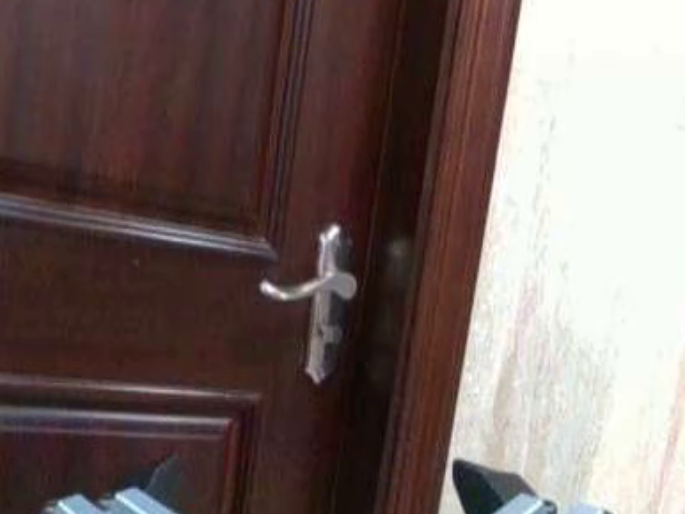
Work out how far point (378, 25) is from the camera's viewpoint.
Approximately 25.9 inches
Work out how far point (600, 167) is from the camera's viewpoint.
Approximately 27.8 inches
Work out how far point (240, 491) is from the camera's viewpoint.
Approximately 25.3 inches
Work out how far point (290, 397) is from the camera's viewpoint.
Approximately 25.8 inches
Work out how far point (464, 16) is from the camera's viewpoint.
Approximately 23.3 inches
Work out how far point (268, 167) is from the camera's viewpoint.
Approximately 24.4 inches
